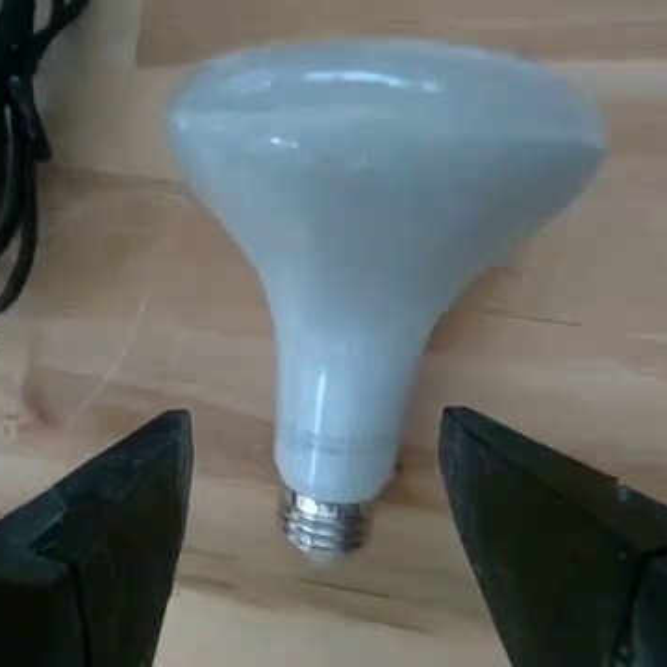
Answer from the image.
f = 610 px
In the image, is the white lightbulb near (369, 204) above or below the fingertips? Above.
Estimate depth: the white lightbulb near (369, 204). Approx. 10.6 cm.
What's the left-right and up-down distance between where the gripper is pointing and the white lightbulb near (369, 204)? 0.7 cm right, 3.9 cm up.
